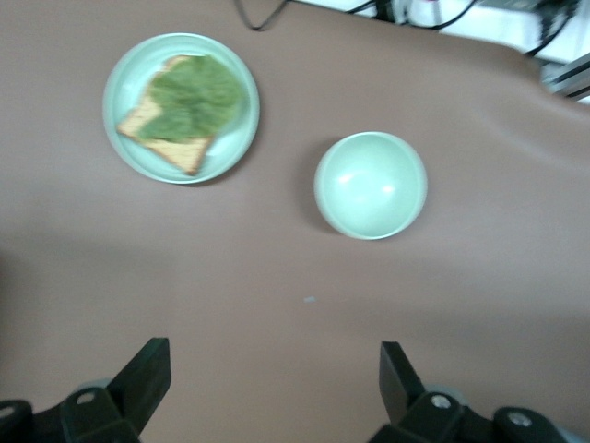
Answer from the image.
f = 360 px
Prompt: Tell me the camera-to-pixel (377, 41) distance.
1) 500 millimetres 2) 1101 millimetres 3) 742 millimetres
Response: 1

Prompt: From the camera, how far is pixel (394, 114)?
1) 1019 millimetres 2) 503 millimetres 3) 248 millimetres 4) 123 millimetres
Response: 2

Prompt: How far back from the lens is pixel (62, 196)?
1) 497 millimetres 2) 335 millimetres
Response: 1

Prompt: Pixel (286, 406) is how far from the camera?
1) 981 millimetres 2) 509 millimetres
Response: 2

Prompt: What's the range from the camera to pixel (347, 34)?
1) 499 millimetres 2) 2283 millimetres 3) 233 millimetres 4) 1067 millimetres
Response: 1

